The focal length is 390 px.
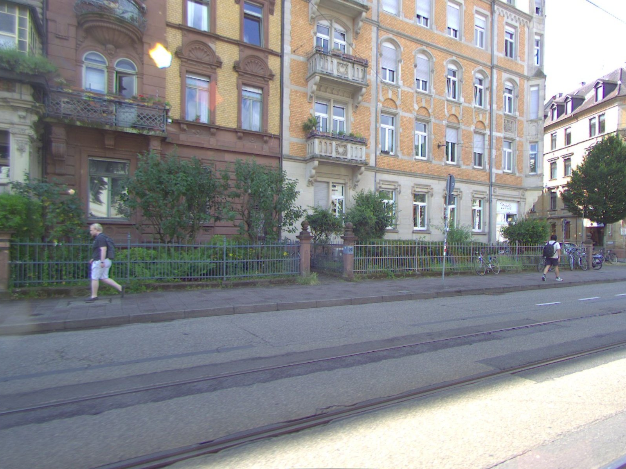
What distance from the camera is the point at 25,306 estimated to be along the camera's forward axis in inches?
313

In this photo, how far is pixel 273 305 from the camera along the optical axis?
882 cm

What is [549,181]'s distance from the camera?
46.4m

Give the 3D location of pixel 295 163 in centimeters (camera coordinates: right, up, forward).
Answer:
(-83, 325, 1848)

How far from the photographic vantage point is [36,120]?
13.7 meters

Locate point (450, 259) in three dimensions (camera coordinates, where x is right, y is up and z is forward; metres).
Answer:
(5.79, -1.00, 15.87)

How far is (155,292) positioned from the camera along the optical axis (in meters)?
9.58

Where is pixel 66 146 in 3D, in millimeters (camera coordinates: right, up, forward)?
(-8802, 3025, 14396)

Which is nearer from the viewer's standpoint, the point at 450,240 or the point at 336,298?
the point at 336,298

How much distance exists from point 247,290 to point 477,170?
1974 centimetres

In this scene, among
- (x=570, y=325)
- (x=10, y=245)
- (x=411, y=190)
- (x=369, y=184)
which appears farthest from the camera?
(x=411, y=190)

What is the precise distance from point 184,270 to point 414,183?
15.2 m

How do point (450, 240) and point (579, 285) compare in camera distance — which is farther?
point (450, 240)

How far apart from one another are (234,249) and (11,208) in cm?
548

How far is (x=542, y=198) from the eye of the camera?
47.6 m

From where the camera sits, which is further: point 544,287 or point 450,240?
point 450,240

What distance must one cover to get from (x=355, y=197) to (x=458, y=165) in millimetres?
8644

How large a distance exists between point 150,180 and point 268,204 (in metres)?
3.45

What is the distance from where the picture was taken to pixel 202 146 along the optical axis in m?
16.6

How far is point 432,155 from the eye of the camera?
22.7 m

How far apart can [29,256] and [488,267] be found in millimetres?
16124

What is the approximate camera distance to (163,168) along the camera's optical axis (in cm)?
1253

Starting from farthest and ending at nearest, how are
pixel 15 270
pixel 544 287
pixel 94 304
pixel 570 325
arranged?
pixel 544 287 > pixel 15 270 > pixel 94 304 > pixel 570 325
